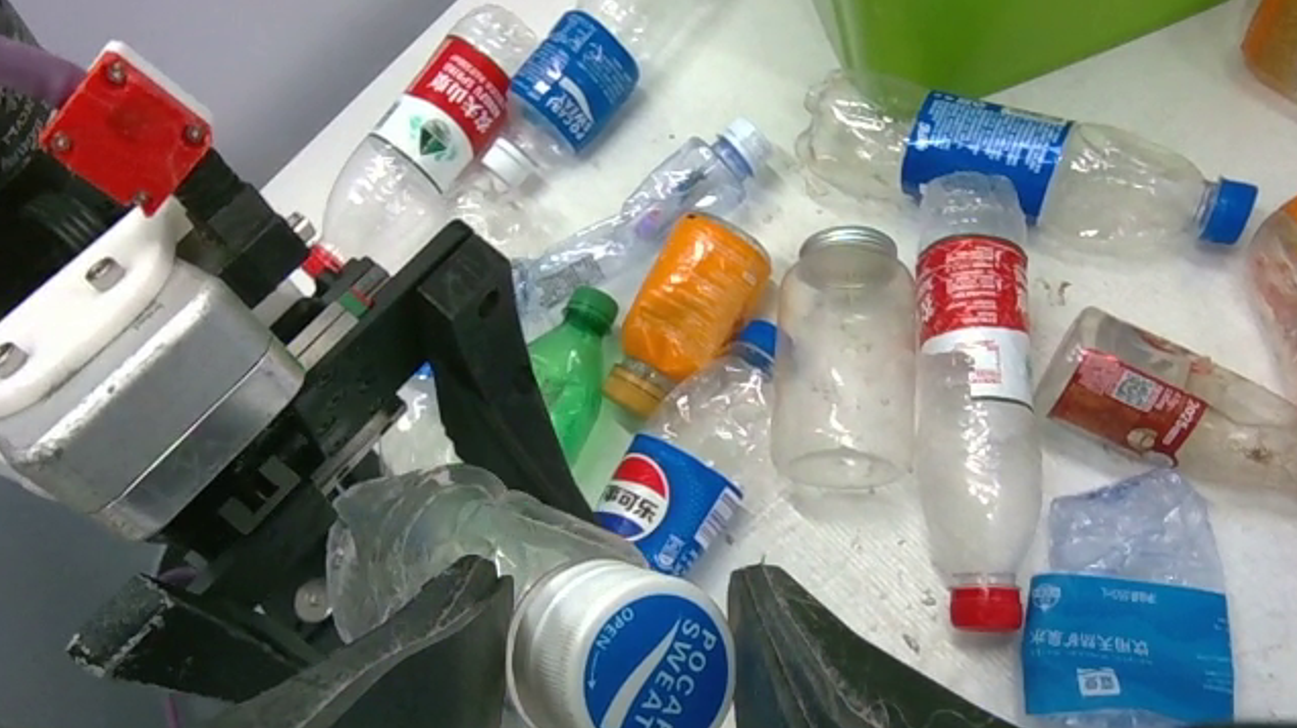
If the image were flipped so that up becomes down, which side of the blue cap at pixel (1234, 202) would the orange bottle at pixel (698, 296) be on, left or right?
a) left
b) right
a
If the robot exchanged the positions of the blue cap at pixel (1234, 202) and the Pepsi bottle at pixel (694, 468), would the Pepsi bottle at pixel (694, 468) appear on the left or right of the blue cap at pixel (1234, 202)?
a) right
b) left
a
